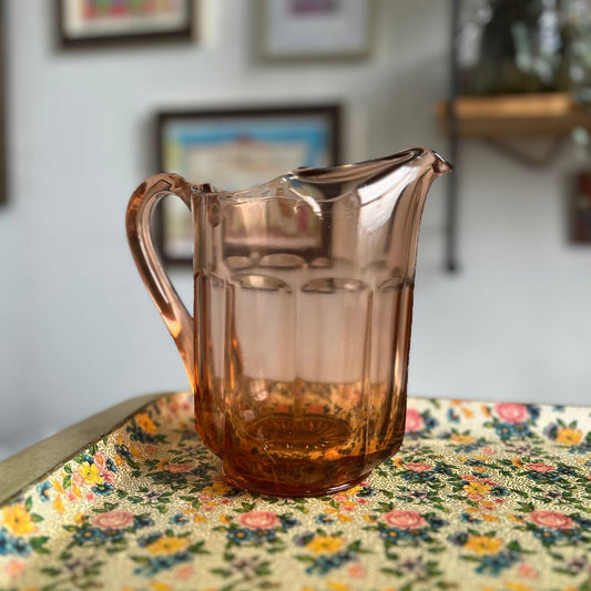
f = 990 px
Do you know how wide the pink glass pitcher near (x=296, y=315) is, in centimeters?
18.7 cm
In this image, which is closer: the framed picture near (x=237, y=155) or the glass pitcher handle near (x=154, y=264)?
the glass pitcher handle
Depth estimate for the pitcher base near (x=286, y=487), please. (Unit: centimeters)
57.2 cm
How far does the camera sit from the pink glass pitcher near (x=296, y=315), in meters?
0.558 m
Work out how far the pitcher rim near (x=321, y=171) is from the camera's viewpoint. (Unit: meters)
0.548 m
